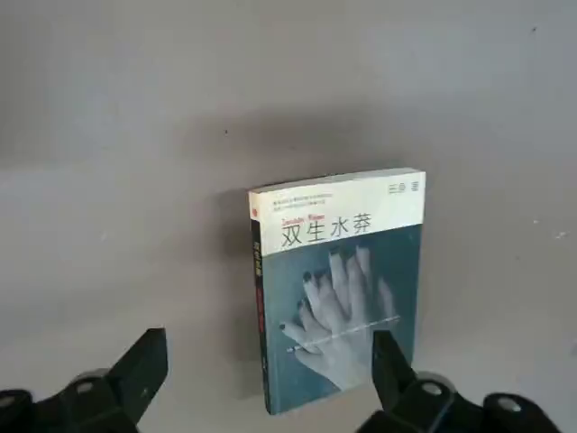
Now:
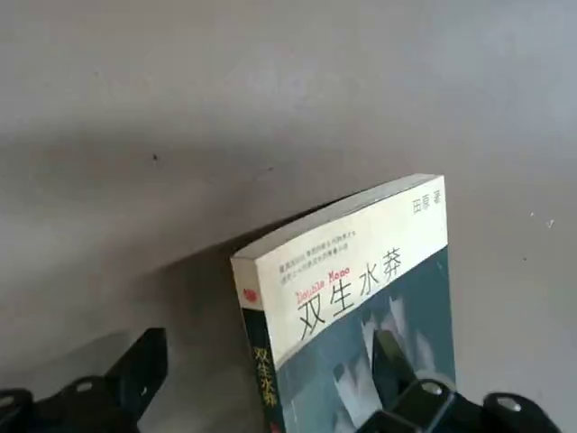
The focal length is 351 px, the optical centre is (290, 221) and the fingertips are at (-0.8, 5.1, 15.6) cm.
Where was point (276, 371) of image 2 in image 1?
[262, 256]
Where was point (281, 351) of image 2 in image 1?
[267, 247]
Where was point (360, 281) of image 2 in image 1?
[332, 226]
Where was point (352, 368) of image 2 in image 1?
[317, 278]
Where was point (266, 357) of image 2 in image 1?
[258, 248]
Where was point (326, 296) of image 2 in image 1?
[304, 228]
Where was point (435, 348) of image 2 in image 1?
[395, 295]
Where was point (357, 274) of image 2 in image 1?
[330, 221]
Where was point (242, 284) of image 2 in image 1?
[252, 205]
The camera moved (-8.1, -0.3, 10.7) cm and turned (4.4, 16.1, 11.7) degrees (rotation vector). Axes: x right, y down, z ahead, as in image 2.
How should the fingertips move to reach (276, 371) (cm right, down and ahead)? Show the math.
Same point in image 1: (262, 256)
Lens distortion: small
With the camera's turn undone = (262, 256) rotated by (-4.4, -16.1, -11.7) degrees = (169, 302)
Parallax in x = 169 - 276 = -107 px
Pixels from centre = 169 - 290 = -121 px
Depth = (focal length * move right - pixels from centre * move ahead) / parallax = (351 * (-8.1) - (-121) * 10.7) / (-107) = (-2843.1 - (-1294.7)) / (-107) = -1548.4 / (-107) = 14.5 cm
Right of the camera = (x - centre x) * depth / focal length = (276 - 290) * 14.5 / 351 = -0.6 cm
Down from the camera = (y - centre y) * depth / focal length = (371 - 221) * 14.5 / 351 = 6.2 cm
Offset = (right, down, depth) - fingertips = (-0.6, 6.2, 14.5) - (-0.8, 5.1, 15.6) = (0.2, 1.1, -1.1) cm
Between the fingers? maybe
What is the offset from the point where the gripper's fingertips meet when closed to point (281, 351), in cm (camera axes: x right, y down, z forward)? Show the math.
Same point in image 1: (267, 247)
Lens distortion: small
With the camera's turn undone = (267, 247) rotated by (-4.4, -16.1, -11.7) degrees = (172, 292)
Parallax in x = 172 - 281 = -109 px
Pixels from centre = 172 - 290 = -118 px
Depth = (focal length * move right - pixels from centre * move ahead) / parallax = (351 * (-8.1) - (-118) * 10.7) / (-109) = (-2843.1 - (-1262.6)) / (-109) = -1580.5 / (-109) = 14.5 cm
Right of the camera = (x - centre x) * depth / focal length = (281 - 290) * 14.5 / 351 = -0.4 cm
Down from the camera = (y - centre y) * depth / focal length = (351 - 221) * 14.5 / 351 = 5.4 cm
Offset = (right, down, depth) - fingertips = (-0.4, 5.4, 14.5) - (-0.8, 5.1, 15.6) = (0.4, 0.3, -1.1) cm
Between the fingers? yes
